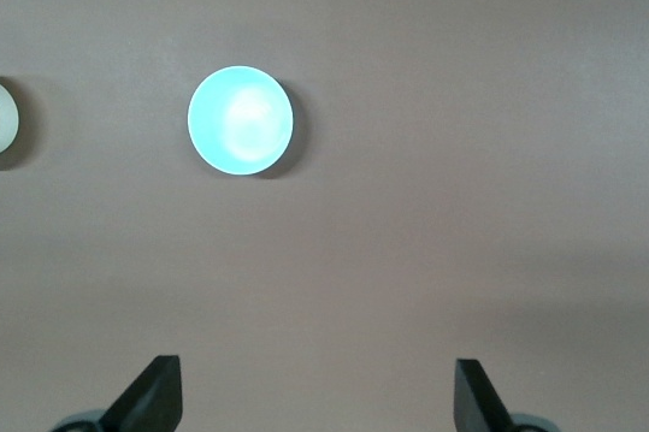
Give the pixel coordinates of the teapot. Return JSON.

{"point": null}

Need the vertical delta between the gripper's pointing axis and the blue bowl seen at column 241, row 119 in gripper coordinates. Report lengths in m. Return JSON. Positive means down.

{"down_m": -0.108}

